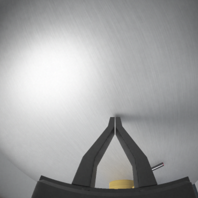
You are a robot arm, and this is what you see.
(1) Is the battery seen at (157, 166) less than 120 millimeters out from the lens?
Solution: No.
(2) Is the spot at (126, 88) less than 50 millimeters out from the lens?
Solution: No.
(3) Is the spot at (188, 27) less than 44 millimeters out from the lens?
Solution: No.
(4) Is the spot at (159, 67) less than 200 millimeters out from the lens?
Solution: Yes.
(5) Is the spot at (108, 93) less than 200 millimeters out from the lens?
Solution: Yes.
